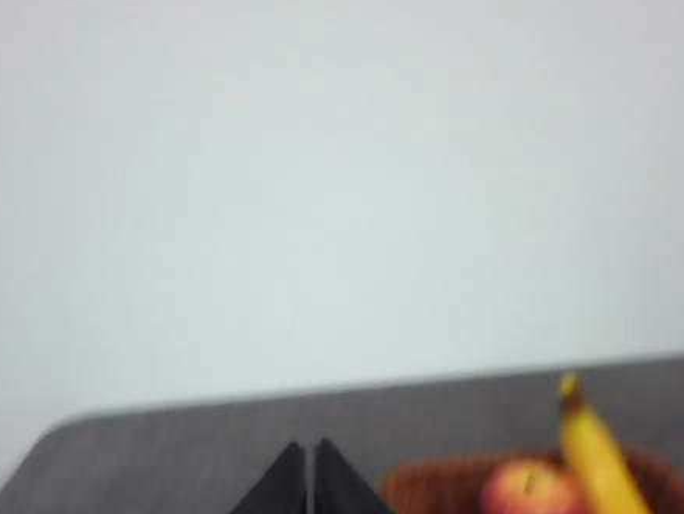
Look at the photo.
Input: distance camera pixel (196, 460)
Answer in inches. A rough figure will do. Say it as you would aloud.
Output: twenty-five inches
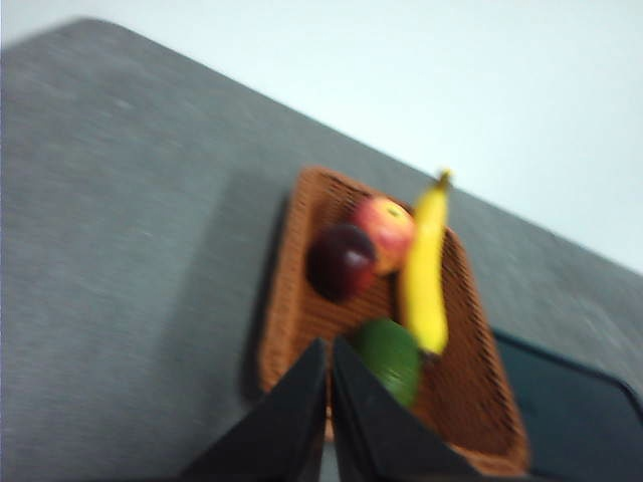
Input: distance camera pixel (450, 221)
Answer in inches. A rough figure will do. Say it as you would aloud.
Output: twenty-seven inches
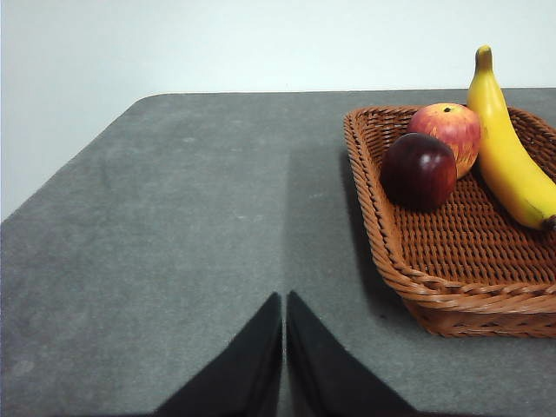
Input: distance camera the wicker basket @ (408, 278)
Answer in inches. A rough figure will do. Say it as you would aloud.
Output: eight inches
